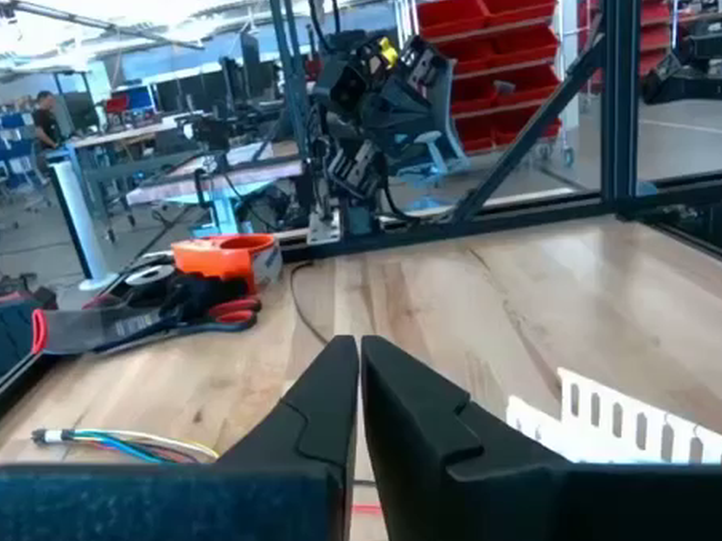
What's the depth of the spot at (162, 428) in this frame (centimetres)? 40.4 centimetres.
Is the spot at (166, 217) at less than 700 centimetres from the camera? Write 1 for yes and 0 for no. 1
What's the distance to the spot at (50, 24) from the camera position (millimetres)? 3551 millimetres.
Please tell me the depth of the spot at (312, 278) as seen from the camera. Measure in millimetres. 649 millimetres.
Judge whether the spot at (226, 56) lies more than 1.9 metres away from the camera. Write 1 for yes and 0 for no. 1
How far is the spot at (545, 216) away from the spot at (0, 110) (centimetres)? 454.6 centimetres.
